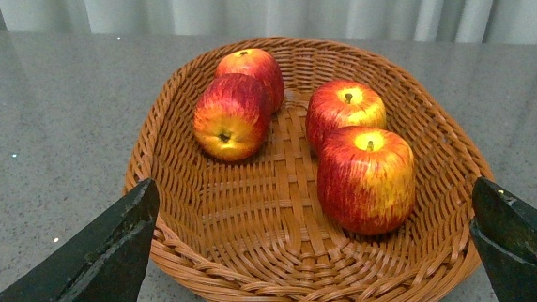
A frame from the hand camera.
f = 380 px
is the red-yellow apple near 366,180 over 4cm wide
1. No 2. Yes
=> 2. Yes
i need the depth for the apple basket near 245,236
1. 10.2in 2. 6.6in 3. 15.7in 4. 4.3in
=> 1. 10.2in
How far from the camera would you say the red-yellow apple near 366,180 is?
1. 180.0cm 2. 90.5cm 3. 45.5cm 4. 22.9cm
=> 4. 22.9cm
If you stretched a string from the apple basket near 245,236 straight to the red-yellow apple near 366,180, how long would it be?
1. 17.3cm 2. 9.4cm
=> 2. 9.4cm
